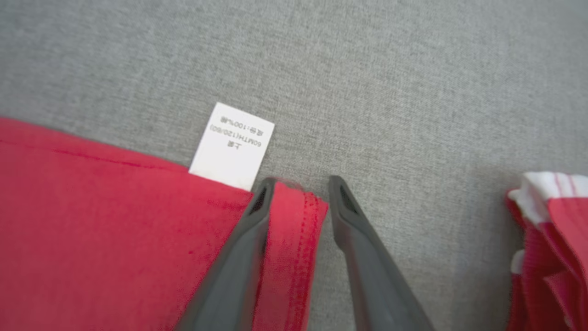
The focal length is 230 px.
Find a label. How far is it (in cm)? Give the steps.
Pixel: (237, 132)
Edge pixels: (219, 181), (245, 112)
Span in pixels = √((245 - 219)² + (181 - 112)²) = 74 px
Physical span ≈ 3.2 cm
Distance from the camera = focal length · physical span / span in pixels = 230 · 3.2 / 74 = 9.9 cm
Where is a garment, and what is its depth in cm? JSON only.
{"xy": [117, 223], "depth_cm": 8.9}
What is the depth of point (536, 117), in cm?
13.2
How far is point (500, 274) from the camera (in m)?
0.111
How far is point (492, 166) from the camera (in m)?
0.119
